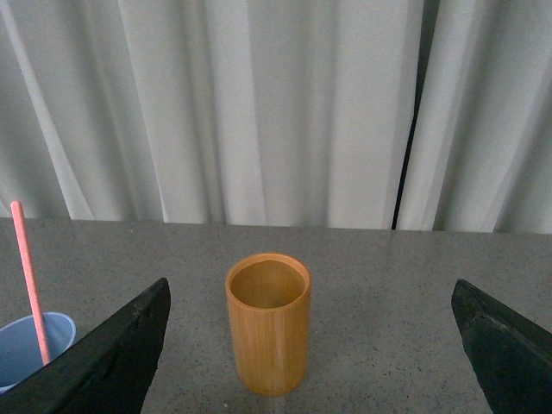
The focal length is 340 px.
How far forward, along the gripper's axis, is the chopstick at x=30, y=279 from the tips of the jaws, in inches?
6.4
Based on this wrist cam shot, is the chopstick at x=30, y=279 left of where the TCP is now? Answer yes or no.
Yes
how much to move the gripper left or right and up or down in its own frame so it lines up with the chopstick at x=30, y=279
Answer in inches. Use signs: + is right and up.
(-9.3, -5.6)
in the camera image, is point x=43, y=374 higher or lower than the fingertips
Lower
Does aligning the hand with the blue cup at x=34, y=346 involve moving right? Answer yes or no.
No
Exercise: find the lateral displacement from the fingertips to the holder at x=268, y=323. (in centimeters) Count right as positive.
-1.6
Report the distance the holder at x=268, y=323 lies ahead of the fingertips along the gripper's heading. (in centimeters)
13.4
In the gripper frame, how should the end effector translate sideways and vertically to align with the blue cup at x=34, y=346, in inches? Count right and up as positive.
(-9.5, -8.2)
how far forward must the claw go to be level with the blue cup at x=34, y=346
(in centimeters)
14.2
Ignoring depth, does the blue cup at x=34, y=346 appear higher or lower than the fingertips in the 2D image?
Lower
